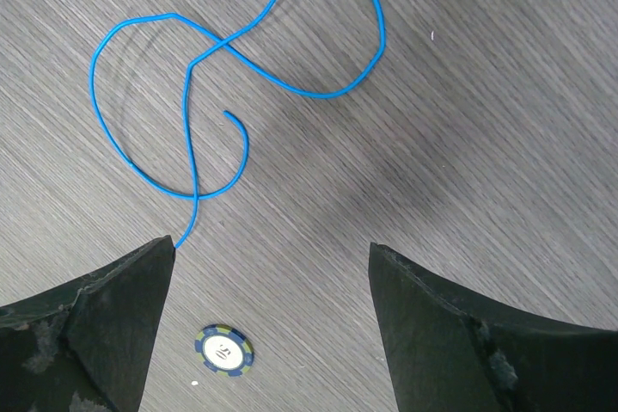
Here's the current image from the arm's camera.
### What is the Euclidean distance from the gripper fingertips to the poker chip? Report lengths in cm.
12.0 centimeters

